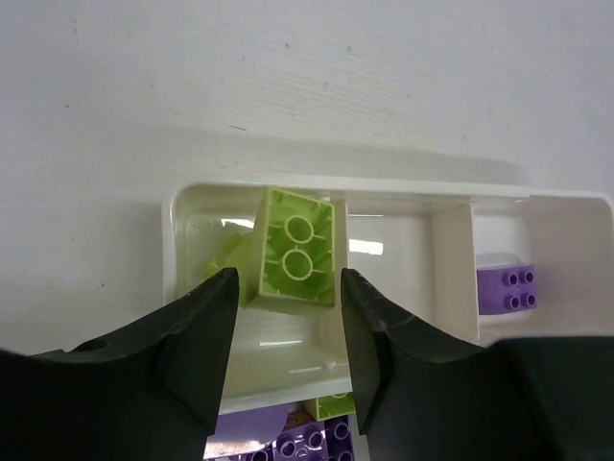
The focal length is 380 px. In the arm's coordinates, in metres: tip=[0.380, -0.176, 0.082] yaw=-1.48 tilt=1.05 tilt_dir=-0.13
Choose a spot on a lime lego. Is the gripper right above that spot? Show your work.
Lime lego: at (295, 250)
Where the gripper would land: (294, 276)
Error right in the picture ≈ -0.002 m
Error up in the picture ≈ 0.010 m
Picture right, in the arm's axes = (cos(yaw), sin(yaw)) = (cos(-1.48), sin(-1.48)) = (0.091, -0.996)
Picture up, in the arm's axes = (-sin(yaw), cos(yaw)) = (0.996, 0.091)
Move = error right · picture right + error up · picture up = -0.002 · (0.091, -0.996) + 0.010 · (0.996, 0.091) = (0.010, 0.003) m
Target = tip + move = (0.380, -0.176) + (0.010, 0.003) = (0.390, -0.173) m
Length of the move = √(0.010² + 0.003²) = 0.010 m
Lined up (within 0.02 m)? 0.010 < 0.02, so yes
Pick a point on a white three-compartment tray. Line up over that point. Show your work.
White three-compartment tray: at (384, 184)
Where the gripper would land: (294, 276)
Error right in the picture ≈ 0.052 m
Error up in the picture ≈ 0.045 m
Picture right, in the arm's axes = (cos(yaw), sin(yaw)) = (cos(-1.48), sin(-1.48)) = (0.091, -0.996)
Picture up, in the arm's axes = (-sin(yaw), cos(yaw)) = (0.996, 0.091)
Move = error right · picture right + error up · picture up = 0.052 · (0.091, -0.996) + 0.045 · (0.996, 0.091) = (0.050, -0.048) m
Target = tip + move = (0.380, -0.176) + (0.050, -0.048) = (0.430, -0.224) m
Length of the move = √(0.050² + (-0.048)²) = 0.069 m
Lined up to begin with (within 0.02 m)? 0.069 ≥ 0.02, so no
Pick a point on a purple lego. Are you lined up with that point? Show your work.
Purple lego: at (507, 283)
Where the gripper would land: (294, 276)
Error right in the picture ≈ 0.174 m
Error up in the picture ≈ -0.005 m
Picture right, in the arm's axes = (cos(yaw), sin(yaw)) = (cos(-1.48), sin(-1.48)) = (0.091, -0.996)
Picture up, in the arm's axes = (-sin(yaw), cos(yaw)) = (0.996, 0.091)
Move = error right · picture right + error up · picture up = 0.174 · (0.091, -0.996) + (-0.005) · (0.996, 0.091) = (0.011, -0.174) m
Target = tip + move = (0.380, -0.176) + (0.011, -0.174) = (0.391, -0.350) m
Length of the move = √(0.011² + (-0.174)²) = 0.174 m
Lined up (within 0.02 m)? 0.174 ≥ 0.02, so no
